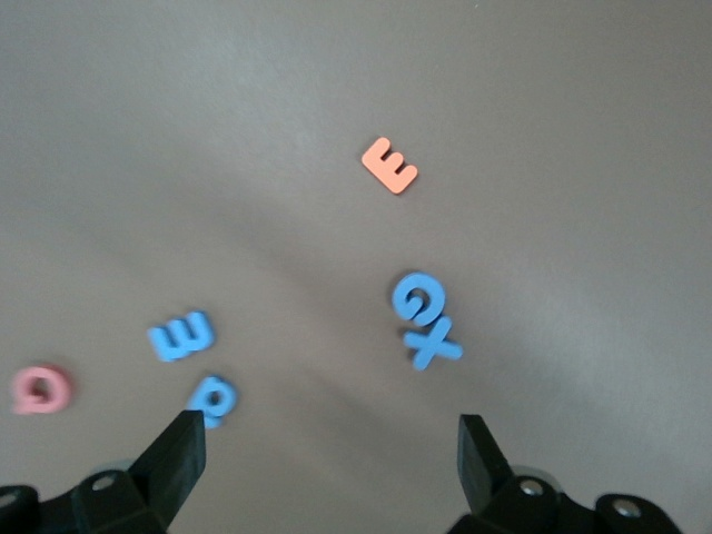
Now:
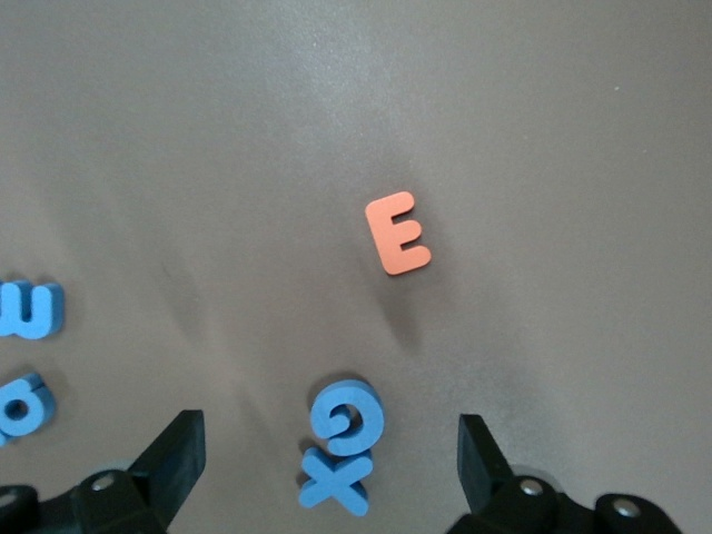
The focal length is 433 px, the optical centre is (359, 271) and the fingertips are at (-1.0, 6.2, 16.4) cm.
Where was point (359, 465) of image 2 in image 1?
[441, 324]
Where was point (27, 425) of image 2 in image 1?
[224, 408]
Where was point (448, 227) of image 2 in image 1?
[418, 146]
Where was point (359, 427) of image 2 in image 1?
[429, 300]
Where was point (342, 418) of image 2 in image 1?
[415, 299]
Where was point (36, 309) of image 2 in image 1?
[197, 328]
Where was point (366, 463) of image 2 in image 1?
[445, 321]
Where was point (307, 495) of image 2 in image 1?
[420, 361]
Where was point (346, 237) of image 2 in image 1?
[359, 185]
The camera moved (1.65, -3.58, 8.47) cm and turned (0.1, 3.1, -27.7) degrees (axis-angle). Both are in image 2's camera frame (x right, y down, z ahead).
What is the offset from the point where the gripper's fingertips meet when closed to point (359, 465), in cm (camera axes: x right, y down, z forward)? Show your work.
In image 1: (441, 324)
Lens distortion: small
With the camera's turn undone = (441, 324) rotated by (-0.1, -3.1, 27.7) degrees = (384, 351)
Disparity in y = 351 − 465 = -114 px
Pixels from centre = 351 − 271 = 80 px
Depth = (focal length × move down − pixels from centre × move ahead) ÷ disparity = (433 × (-3.58) − 80 × 8.47) ÷ (-114) = (-1550.14 − 677.6) ÷ (-114) = -2227.74 ÷ (-114) = 19.5 cm
Right of the camera = (x − centre x) × depth ÷ focal length = (359 − 359) × 19.5 ÷ 433 = 0.0 cm
Down from the camera = (y − centre y) × depth ÷ focal length = (465 − 271) × 19.5 ÷ 433 = 8.7 cm
Offset = (right, down, depth) − fingertips = (0.0, 8.7, 19.5) − (-1.0, 6.2, 16.4) = (1.0, 2.5, 3.1) cm
Between the fingers? no
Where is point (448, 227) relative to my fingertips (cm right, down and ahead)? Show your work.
In image 1: (418, 146)
Lens distortion: small
With the camera's turn undone = (418, 146) rotated by (-0.1, -3.1, 27.7) degrees = (446, 184)
Disparity in y = 184 − 227 = -43 px
Pixels from centre = 184 − 271 = -87 px
Depth = (focal length × move down − pixels from centre × move ahead) ÷ disparity = (433 × (-3.58) − (-87) × 8.47) ÷ (-43) = (-1550.14 − (-736.89)) ÷ (-43) = -813.25 ÷ (-43) = 18.9 cm
Right of the camera = (x − centre x) × depth ÷ focal length = (448 − 359) × 18.9 ÷ 433 = 3.9 cm
Down from the camera = (y − centre y) × depth ÷ focal length = (227 − 271) × 18.9 ÷ 433 = -1.9 cm
Offset = (right, down, depth) − fingertips = (3.9, -1.9, 18.9) − (-1.0, 6.2, 16.4) = (4.9, -8.1, 2.5) cm
Between the fingers? no
